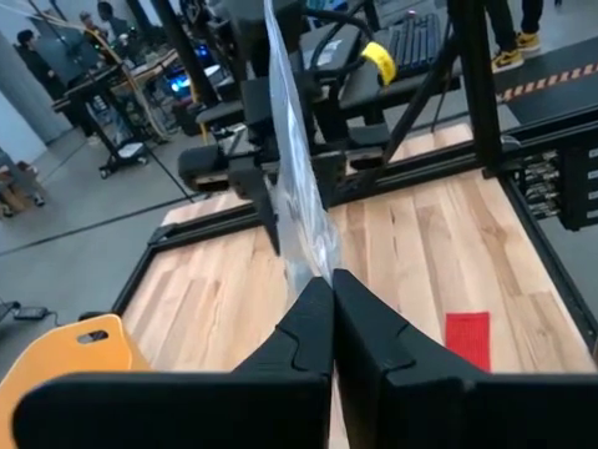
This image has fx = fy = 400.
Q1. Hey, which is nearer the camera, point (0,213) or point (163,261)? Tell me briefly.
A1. Comparing point (0,213) with point (163,261), the nearer to the camera is point (163,261).

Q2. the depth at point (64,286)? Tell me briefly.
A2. From the lens, point (64,286) is about 2.87m away.

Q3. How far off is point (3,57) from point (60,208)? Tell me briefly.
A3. The distance from point (60,208) to point (3,57) is 2.37m.

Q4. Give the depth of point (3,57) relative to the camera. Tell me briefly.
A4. Point (3,57) is at a depth of 5.01m.

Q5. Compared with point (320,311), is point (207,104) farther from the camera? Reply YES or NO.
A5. YES

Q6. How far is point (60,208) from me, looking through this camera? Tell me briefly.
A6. From where the picture was taken, point (60,208) is about 4.29m away.

